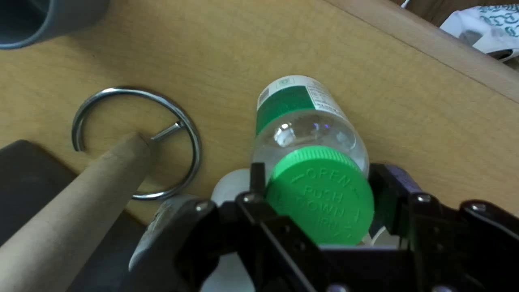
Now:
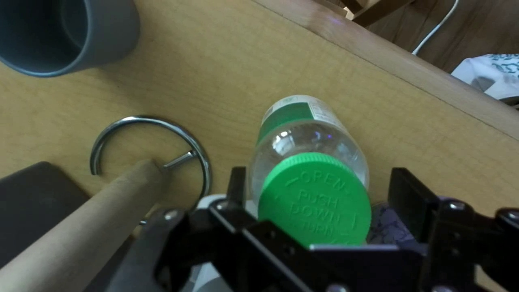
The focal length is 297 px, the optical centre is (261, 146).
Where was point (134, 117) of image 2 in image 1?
[115, 89]
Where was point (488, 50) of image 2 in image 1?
[476, 1]
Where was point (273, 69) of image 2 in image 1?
[259, 31]
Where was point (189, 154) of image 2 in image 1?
[176, 125]
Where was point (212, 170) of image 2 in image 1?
[201, 140]
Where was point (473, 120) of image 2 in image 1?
[465, 78]
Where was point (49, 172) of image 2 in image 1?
[29, 151]
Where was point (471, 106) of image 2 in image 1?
[463, 64]
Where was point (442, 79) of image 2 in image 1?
[434, 35]
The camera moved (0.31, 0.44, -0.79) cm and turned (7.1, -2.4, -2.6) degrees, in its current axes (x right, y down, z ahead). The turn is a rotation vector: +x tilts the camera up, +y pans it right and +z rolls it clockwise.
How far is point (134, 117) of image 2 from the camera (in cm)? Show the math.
In image 1: (115, 89)
Lens distortion: small
Corrected for the turn = (115, 89) rotated by (-7.1, 2.4, 2.6) degrees = (134, 121)
Disparity in y = 121 − 117 = 4 px, too small to triangulate
Depth by eye ≈ 30.6 cm
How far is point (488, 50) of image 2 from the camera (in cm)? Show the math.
In image 1: (476, 1)
Lens distortion: small
Corrected for the turn = (476, 1) rotated by (-7.1, 2.4, 2.6) degrees = (490, 50)
Disparity in x = 490 − 488 = 2 px, too small to triangulate
Depth by eye ≈ 104.0 cm
